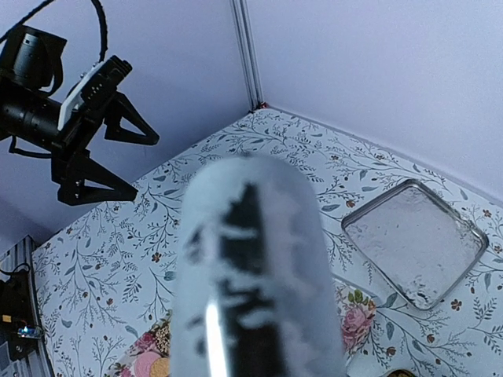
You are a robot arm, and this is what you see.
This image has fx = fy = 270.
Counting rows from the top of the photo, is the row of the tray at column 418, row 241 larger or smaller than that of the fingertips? smaller
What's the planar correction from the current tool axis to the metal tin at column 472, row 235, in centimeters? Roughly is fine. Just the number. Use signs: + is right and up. (34, -11)
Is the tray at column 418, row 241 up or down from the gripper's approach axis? down
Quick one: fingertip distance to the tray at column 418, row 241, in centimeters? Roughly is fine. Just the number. 34
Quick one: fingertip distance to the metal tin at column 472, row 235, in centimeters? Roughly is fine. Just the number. 40
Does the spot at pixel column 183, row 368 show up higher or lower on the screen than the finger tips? lower
